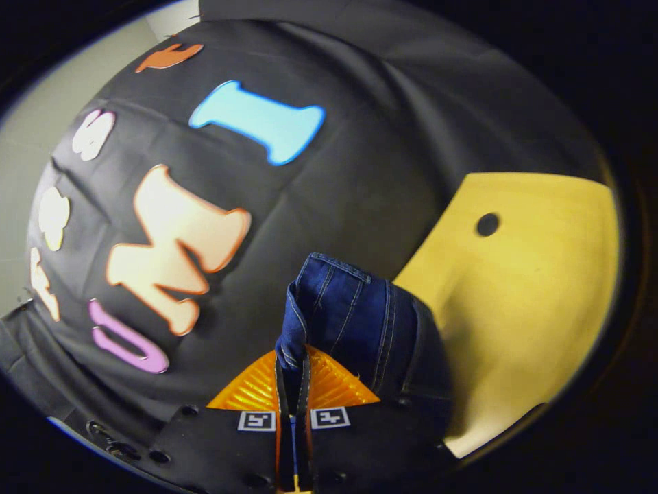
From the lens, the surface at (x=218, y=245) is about 42.5 centimeters away.
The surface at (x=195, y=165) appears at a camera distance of 36.6 centimeters.
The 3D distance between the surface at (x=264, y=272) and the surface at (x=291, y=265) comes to 6.3 centimeters.
